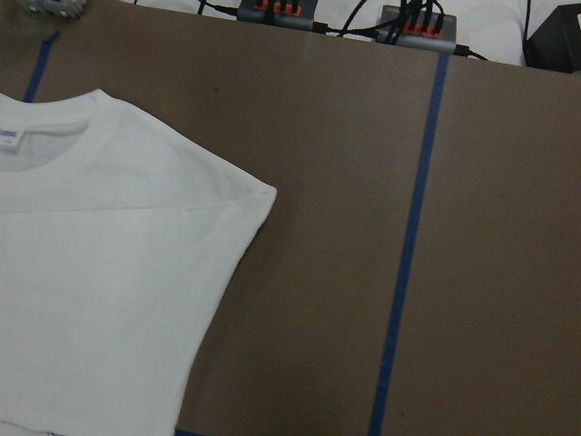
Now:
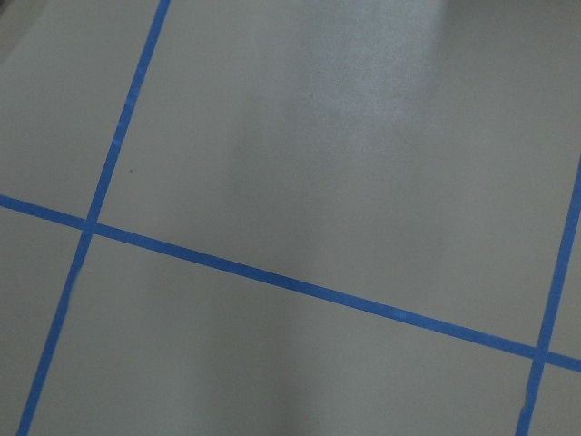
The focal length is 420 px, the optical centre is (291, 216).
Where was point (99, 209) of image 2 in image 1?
out of view
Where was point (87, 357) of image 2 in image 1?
out of view
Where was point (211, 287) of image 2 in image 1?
out of view
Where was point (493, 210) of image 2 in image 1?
out of view
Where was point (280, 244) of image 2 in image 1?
out of view
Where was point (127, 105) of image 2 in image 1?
[391, 343]
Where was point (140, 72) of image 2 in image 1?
[398, 305]
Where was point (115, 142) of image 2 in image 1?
[384, 384]
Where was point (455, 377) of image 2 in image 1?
out of view
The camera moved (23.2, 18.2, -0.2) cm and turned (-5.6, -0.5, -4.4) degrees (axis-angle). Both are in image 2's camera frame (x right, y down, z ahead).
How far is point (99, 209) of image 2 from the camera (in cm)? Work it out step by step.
Same point in image 1: out of view, so can't triangulate
Depth by eye: about 37.1 cm
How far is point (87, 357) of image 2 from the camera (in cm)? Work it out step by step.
Same point in image 1: out of view, so can't triangulate
Depth by eye: about 36.0 cm
